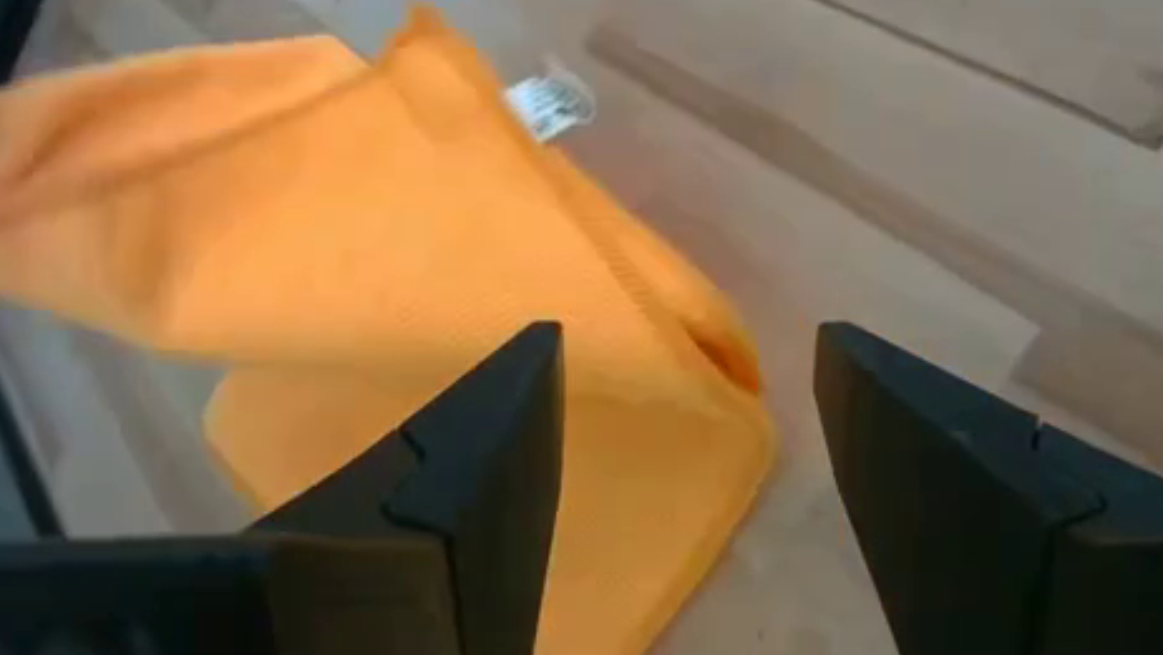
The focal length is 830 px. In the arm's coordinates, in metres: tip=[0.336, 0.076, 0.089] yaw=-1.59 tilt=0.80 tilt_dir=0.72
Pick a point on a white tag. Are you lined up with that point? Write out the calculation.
White tag: at (550, 96)
Going straight down, the gripper lands at: (928, 369)
Gap right in the picture ≈ -0.112 m
Gap up in the picture ≈ 0.087 m
Picture right, in the arm's axes = (cos(yaw), sin(yaw)) = (cos(-1.59), sin(-1.59)) = (-0.019, -1.000)
Picture up, in the arm's axes = (-sin(yaw), cos(yaw)) = (1.000, -0.019)
Move = gap right × picture right + gap up × picture up = -0.112 × (-0.019, -1.000) + 0.087 × (1.000, -0.019) = (0.089, 0.110) m
Goal = tip + move = (0.336, 0.076) + (0.089, 0.110) = (0.425, 0.186) m
Distance to move = √(0.089² + 0.110²) = 0.141 m
Lined up (within 0.02 m)? 0.141 ≥ 0.02, so no
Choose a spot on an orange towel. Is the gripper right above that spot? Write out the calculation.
Orange towel: at (280, 207)
Going straight down, the gripper lands at: (928, 369)
Gap right in the picture ≈ -0.126 m
Gap up in the picture ≈ 0.038 m
Picture right, in the arm's axes = (cos(yaw), sin(yaw)) = (cos(-1.59), sin(-1.59)) = (-0.019, -1.000)
Picture up, in the arm's axes = (-sin(yaw), cos(yaw)) = (1.000, -0.019)
Move = gap right × picture right + gap up × picture up = -0.126 × (-0.019, -1.000) + 0.038 × (1.000, -0.019) = (0.040, 0.125) m
Goal = tip + move = (0.336, 0.076) + (0.040, 0.125) = (0.376, 0.201) m
Distance to move = √(0.040² + 0.125²) = 0.131 m
Lined up (within 0.02 m)? 0.131 ≥ 0.02, so no
